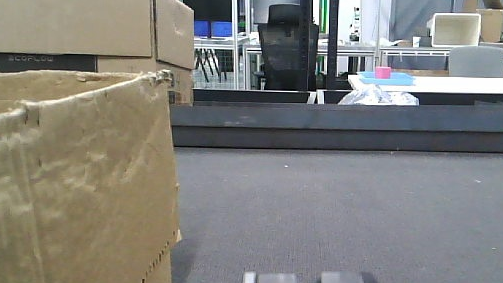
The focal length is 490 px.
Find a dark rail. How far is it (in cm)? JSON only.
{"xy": [388, 131], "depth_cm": 93.3}
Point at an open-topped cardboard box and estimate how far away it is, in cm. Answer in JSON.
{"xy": [79, 241], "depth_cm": 25.9}
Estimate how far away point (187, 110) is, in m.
0.962
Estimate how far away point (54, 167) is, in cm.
23.5
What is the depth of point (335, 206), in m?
0.674
